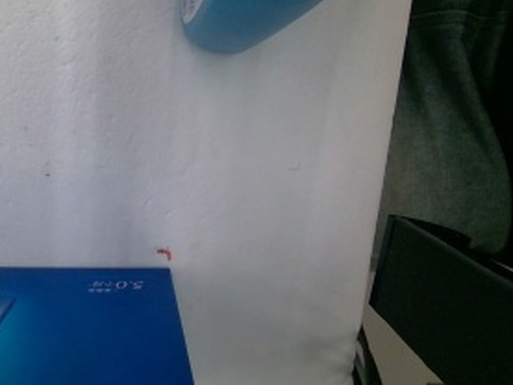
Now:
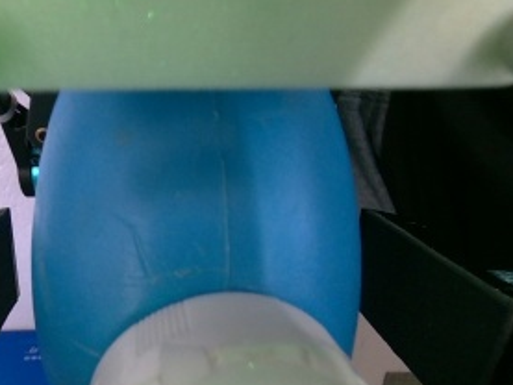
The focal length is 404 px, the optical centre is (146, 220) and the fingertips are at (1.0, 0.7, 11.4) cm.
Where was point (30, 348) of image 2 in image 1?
[93, 282]
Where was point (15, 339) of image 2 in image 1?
[75, 274]
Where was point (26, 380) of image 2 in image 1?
[90, 314]
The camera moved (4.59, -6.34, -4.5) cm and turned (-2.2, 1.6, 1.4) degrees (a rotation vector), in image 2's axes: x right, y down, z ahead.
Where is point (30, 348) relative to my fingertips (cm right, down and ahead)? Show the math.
In image 1: (93, 282)
Lens distortion: small
Without the rotation = (93, 282) rotated by (2.2, -1.6, -1.4) degrees = (83, 268)
Parallax in y = 268 - 348 = -80 px
Pixels from centre = 268 - 220 = 48 px
Depth = (focal length * move down - pixels from centre * move ahead) / parallax = (404 * (-6.34) - 48 * (-4.5)) / (-80) = (-2561.36 - (-216)) / (-80) = -2345.36 / (-80) = 29.3 cm
Right of the camera: about -8.5 cm
Down from the camera: about 9.4 cm
Offset = (right, down, depth) - fingertips = (-8.5, 9.4, 29.3) - (1.0, 0.7, 11.4) = (-9.5, 8.7, 17.9) cm
Is that point where the fingertips would close? no
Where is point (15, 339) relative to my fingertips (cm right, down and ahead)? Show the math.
In image 1: (75, 274)
Lens distortion: small
Without the rotation = (75, 274) rotated by (2.2, -1.6, -1.4) degrees = (65, 260)
Parallax in y = 260 - 339 = -79 px
Pixels from centre = 260 - 220 = 40 px
Depth = (focal length * move down - pixels from centre * move ahead) / parallax = (404 * (-6.34) - 40 * (-4.5)) / (-79) = (-2561.36 - (-180)) / (-79) = -2381.36 / (-79) = 30.1 cm
Right of the camera = (x - centre x) * depth / focal length = (15 - 146) * 30.1 / 404 = -9.8 cm
Down from the camera = (y - centre y) * depth / focal length = (339 - 220) * 30.1 / 404 = 8.9 cm
Offset = (right, down, depth) - fingertips = (-9.8, 8.9, 30.1) - (1.0, 0.7, 11.4) = (-10.8, 8.2, 18.7) cm
Is that point where the fingertips would close? no
